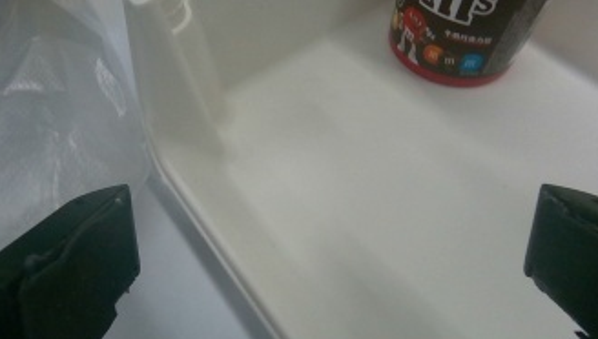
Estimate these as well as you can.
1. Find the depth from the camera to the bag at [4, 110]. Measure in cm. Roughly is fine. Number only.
11
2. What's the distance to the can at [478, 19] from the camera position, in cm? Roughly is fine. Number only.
16
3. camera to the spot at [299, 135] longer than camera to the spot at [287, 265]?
Yes.
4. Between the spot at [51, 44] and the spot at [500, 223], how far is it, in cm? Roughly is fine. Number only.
17
